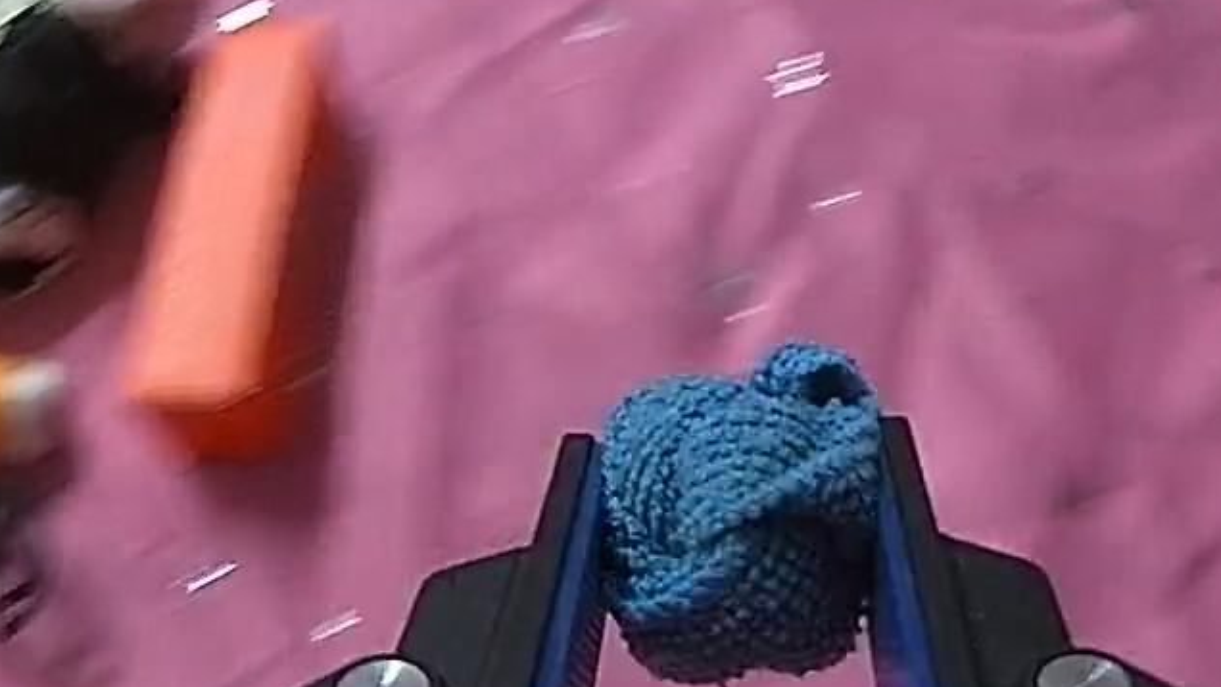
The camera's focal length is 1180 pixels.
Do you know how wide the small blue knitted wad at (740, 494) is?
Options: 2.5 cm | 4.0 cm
2.5 cm
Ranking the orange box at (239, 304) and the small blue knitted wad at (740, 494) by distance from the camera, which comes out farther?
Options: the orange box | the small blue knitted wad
the orange box
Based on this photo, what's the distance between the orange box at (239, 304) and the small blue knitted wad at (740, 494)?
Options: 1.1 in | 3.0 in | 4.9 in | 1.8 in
4.9 in
